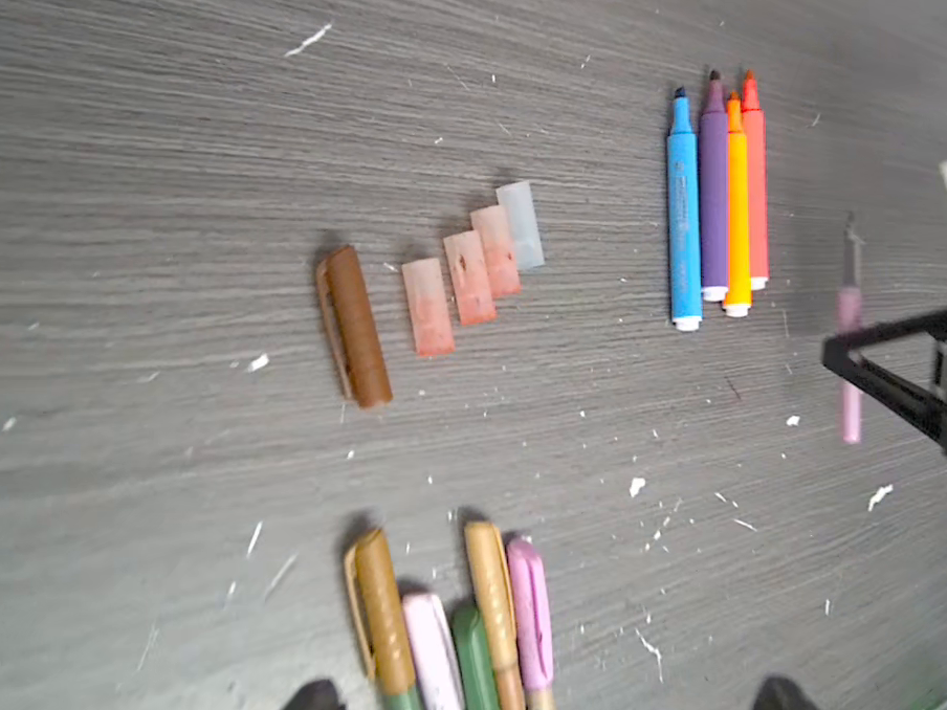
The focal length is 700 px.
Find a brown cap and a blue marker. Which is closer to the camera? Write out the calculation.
Brown cap: at (366, 563), depth ≈ 26.1 cm
Blue marker: at (687, 302), depth ≈ 37.1 cm
Depths: 26.1 < 37.1
Answer: brown cap
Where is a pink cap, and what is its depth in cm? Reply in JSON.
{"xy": [527, 568], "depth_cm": 30.0}
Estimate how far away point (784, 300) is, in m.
0.442
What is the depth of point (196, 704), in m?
0.234
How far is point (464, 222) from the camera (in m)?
0.308
